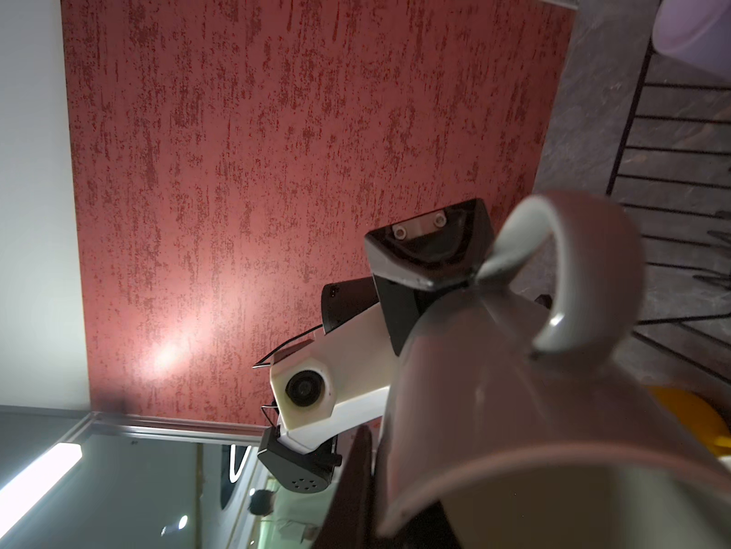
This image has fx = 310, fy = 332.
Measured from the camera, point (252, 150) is 64.3 centimetres away.
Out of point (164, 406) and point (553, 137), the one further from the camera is point (164, 406).
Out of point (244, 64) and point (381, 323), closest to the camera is point (381, 323).
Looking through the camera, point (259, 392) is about 79.3 centimetres away.
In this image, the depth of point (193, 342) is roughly 75.2 centimetres.
